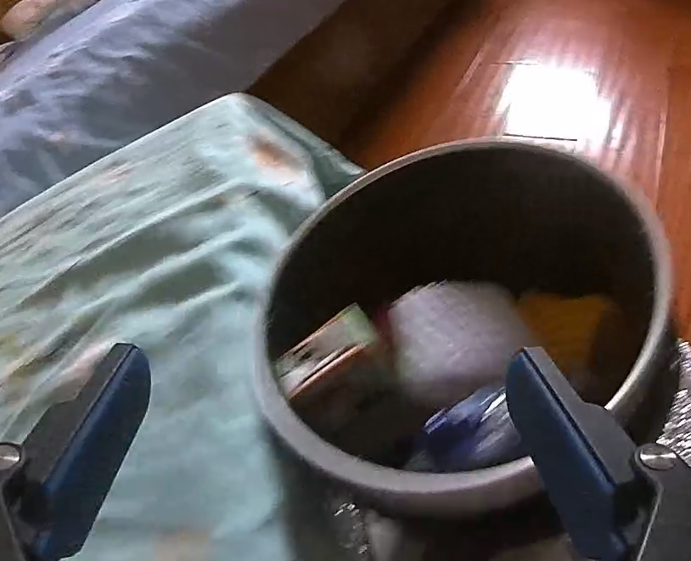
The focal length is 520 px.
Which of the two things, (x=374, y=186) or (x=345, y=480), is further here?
(x=374, y=186)

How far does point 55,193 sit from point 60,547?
47.0 centimetres

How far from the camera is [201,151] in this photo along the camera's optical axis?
36.8 cm

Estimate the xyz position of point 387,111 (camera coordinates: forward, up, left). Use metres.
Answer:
(1.227, 0.408, -0.105)

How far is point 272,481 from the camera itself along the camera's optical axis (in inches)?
8.04

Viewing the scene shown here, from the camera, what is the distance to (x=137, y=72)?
0.685m

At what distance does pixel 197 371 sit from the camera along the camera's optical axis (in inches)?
9.30

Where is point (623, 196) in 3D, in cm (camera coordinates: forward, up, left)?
(22.4, 3.6, -13.4)

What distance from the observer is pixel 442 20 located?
1452 millimetres

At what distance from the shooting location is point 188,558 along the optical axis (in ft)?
0.573

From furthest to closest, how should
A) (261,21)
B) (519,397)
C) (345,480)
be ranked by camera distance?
(261,21) → (345,480) → (519,397)

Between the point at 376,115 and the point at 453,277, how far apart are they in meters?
0.983

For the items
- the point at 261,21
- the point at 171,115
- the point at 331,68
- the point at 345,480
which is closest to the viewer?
the point at 345,480

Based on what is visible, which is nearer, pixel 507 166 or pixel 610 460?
pixel 610 460

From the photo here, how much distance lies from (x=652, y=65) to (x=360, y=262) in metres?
1.069

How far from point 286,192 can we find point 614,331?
9.35 inches

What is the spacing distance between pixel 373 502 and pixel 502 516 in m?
0.055

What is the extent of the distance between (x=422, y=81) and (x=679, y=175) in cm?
70.8

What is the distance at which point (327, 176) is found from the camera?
1.621ft

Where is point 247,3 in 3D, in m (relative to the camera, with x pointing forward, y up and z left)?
(0.799, 0.472, 0.167)

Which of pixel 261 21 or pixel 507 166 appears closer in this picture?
pixel 507 166

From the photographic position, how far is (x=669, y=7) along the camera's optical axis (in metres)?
1.089

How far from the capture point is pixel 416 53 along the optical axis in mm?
1361
